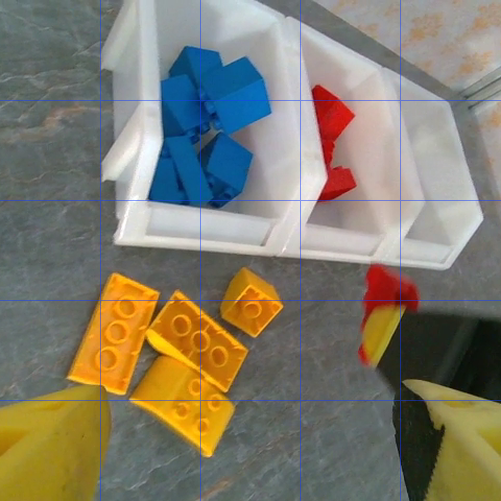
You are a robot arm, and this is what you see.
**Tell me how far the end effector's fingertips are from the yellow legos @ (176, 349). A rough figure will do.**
17 cm.

